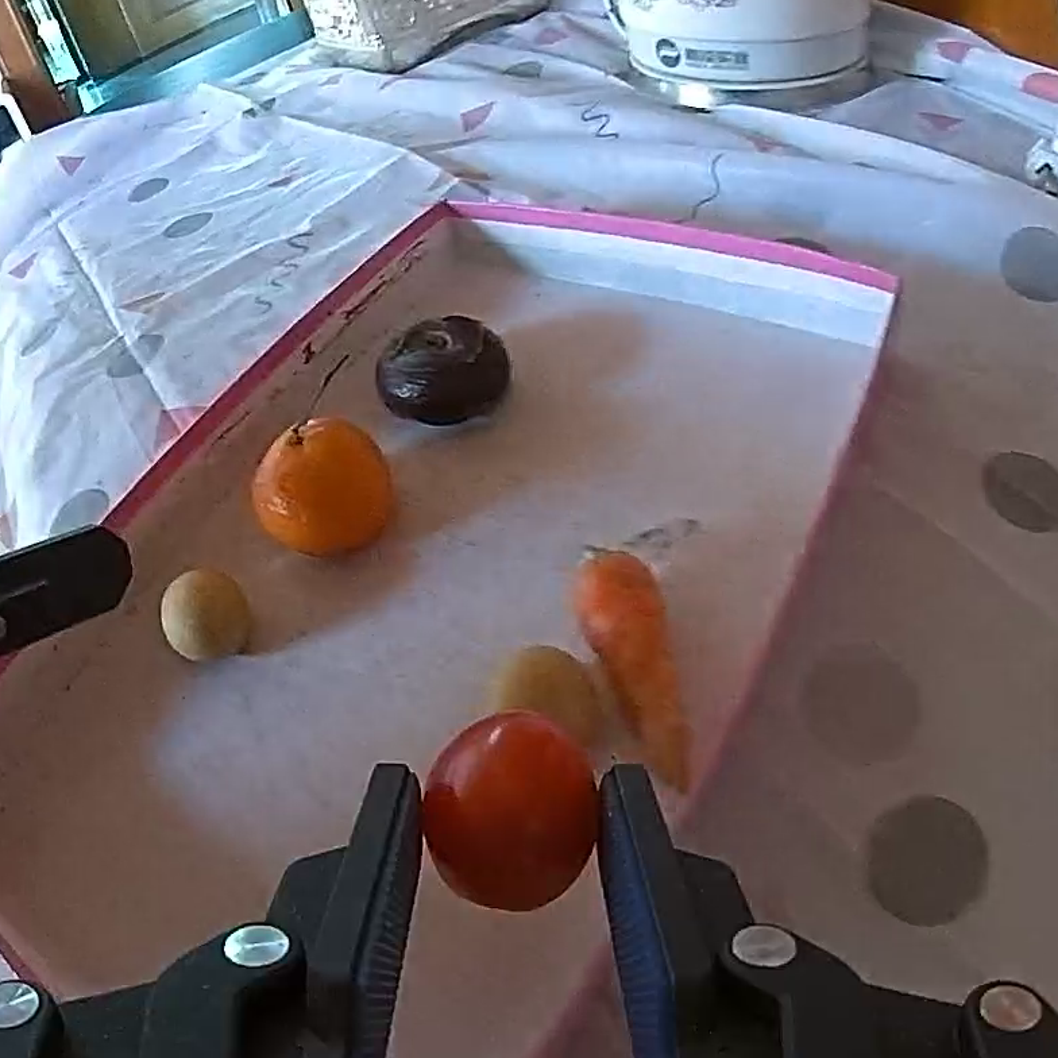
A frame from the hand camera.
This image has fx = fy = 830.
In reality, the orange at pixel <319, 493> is 4.0 cm wide.
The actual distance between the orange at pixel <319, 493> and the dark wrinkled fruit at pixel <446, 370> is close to 6.0 cm.
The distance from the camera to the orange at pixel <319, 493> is 22.4 cm.
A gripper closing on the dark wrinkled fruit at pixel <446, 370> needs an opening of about 4.3 cm.
